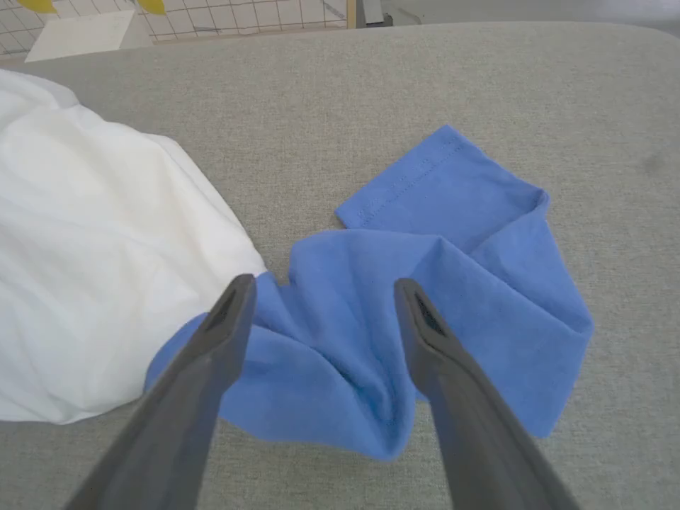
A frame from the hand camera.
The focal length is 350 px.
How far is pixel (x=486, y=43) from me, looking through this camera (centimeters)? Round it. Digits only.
30
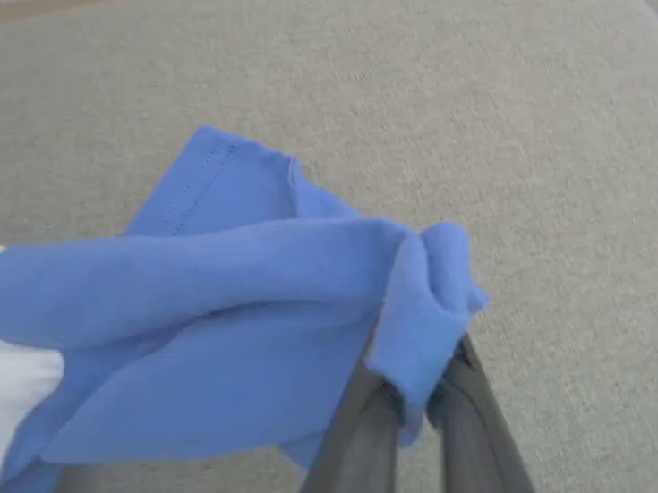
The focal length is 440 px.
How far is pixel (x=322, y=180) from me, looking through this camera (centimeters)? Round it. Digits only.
21
